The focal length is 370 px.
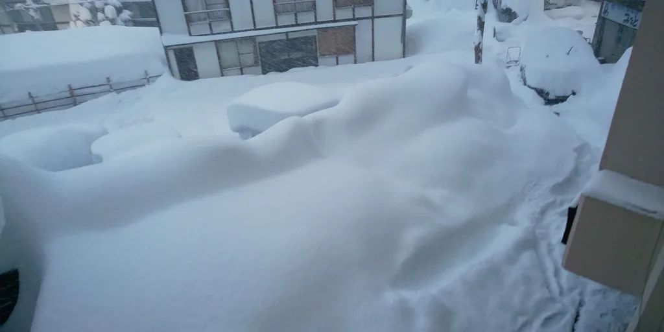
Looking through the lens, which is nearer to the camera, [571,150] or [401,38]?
[571,150]

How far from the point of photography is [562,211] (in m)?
6.01

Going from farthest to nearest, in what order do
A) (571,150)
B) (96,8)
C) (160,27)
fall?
(96,8)
(160,27)
(571,150)

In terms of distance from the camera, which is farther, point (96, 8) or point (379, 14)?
point (96, 8)

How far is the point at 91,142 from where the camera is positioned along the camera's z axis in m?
8.26

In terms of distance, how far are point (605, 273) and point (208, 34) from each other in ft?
48.1

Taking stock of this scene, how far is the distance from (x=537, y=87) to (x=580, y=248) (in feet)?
30.7

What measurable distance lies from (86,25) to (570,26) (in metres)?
27.2

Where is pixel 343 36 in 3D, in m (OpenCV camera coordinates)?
(0.51, -5.47, 15.52)

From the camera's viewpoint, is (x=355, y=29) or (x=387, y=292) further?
(x=355, y=29)

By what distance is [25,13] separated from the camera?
2017cm

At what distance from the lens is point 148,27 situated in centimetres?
1973

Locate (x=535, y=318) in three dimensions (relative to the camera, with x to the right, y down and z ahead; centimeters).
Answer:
(244, 182, 440)

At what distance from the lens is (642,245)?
2.84 meters

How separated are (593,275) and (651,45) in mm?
1926

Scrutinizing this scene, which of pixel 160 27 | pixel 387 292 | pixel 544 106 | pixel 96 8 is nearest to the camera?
pixel 387 292

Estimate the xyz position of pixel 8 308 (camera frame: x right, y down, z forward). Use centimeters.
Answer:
(-351, 155, 398)

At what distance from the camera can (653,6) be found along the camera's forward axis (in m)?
2.41

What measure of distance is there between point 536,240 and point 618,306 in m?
1.23

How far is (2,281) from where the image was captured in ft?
13.1

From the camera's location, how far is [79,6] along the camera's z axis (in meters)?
20.5

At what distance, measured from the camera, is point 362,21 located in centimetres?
1548

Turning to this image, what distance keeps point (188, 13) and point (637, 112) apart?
14.7 metres
